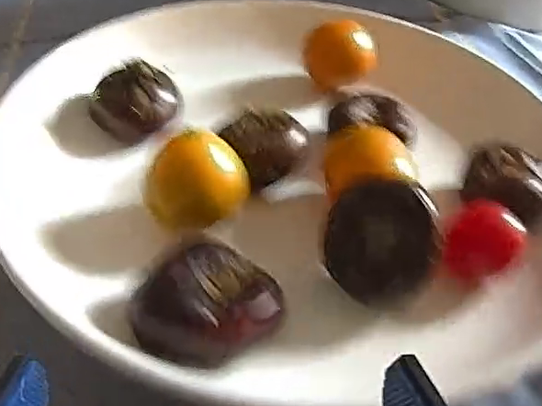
Input: For the white plate and the orange located at (x=336, y=50), whose distance to the camera is larger? Tell me briefly.
Output: The orange is further away.
Input: Could a parallel gripper set to 0.6 in close around the yellow round fruit located at (x=198, y=183)?
Output: Nope
Input: what's the real distance the orange located at (x=336, y=50) to the white plate located at (x=71, y=232)
Tell me briefly.
Output: About 6.2 in apart.
